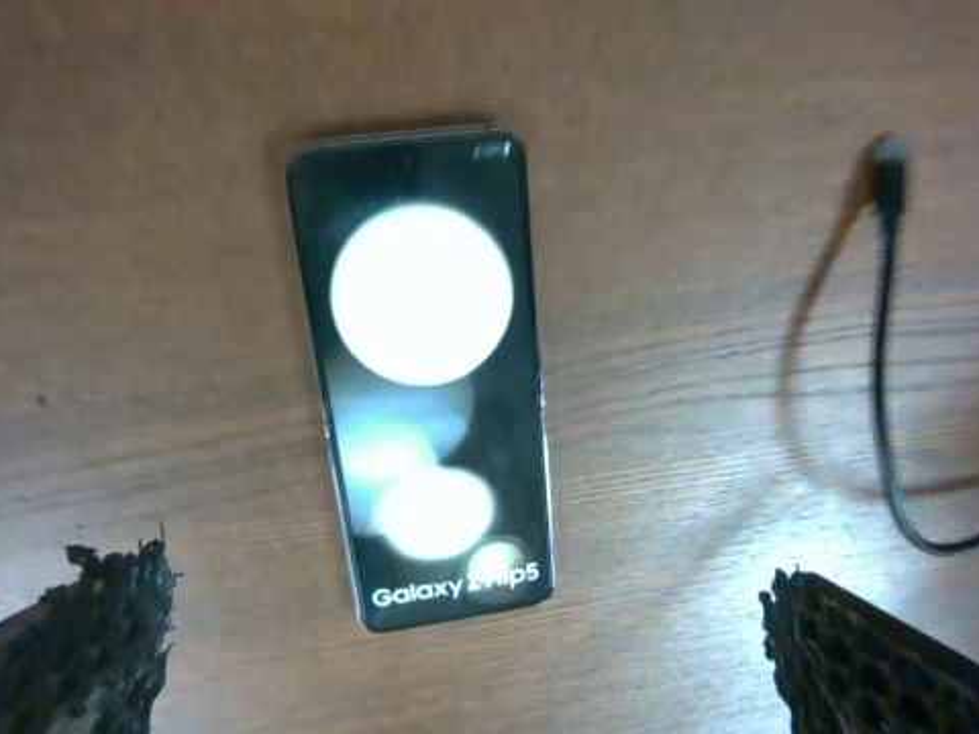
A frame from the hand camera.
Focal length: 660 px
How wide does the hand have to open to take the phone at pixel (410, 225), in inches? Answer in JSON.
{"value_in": 2.8}
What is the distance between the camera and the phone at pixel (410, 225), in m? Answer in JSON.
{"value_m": 0.198}
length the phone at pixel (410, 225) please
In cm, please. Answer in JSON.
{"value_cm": 16.3}
